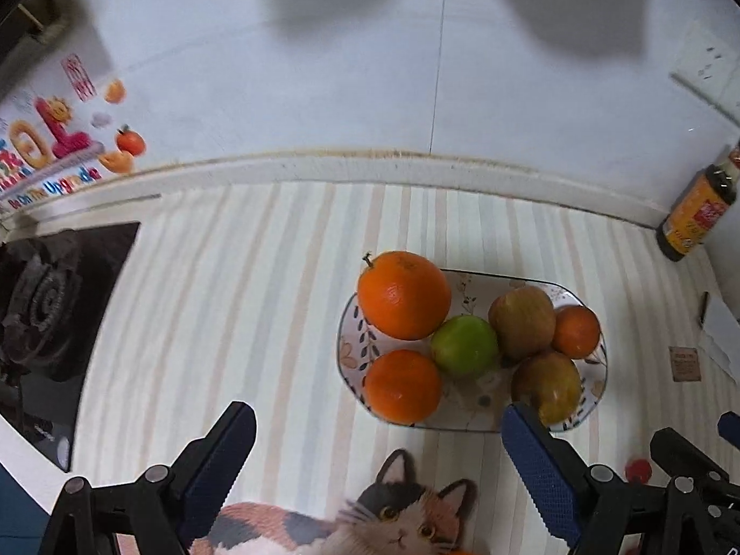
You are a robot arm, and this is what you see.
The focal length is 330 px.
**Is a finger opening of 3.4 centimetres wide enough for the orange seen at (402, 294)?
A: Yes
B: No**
B

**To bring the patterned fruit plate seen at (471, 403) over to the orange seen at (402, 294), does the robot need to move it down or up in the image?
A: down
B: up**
B

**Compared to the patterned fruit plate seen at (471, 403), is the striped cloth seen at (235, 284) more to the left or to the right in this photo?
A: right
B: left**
B

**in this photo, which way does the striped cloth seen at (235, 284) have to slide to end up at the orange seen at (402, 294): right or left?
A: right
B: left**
A

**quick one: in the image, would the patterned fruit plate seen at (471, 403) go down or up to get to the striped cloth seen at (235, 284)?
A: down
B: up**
B

